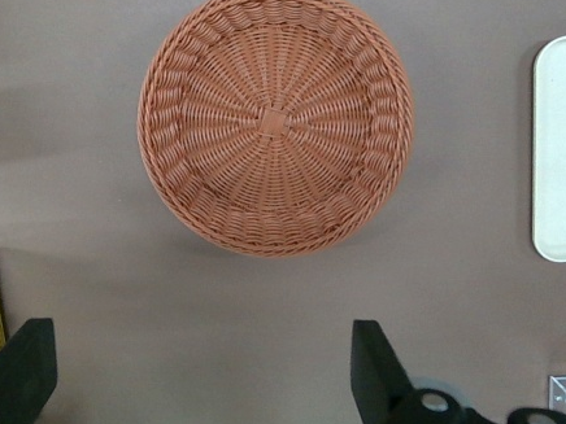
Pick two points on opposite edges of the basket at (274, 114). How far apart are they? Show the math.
Physical size ≈ 29.0 cm
Edge pixels: (138, 119), (412, 119)
Apparent size = 412 - 138 = 274 px
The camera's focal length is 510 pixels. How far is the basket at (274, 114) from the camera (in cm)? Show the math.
Distance from the camera = focal length × physical size / apparent size = 510 × 29.0 / 274 = 54.0 cm
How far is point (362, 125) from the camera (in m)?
0.57
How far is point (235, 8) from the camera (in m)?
0.52
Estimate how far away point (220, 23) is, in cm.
53.8
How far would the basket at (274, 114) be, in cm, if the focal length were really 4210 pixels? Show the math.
Distance from the camera = focal length × physical size / apparent size = 4210 × 29.0 / 274 = 445.6 cm
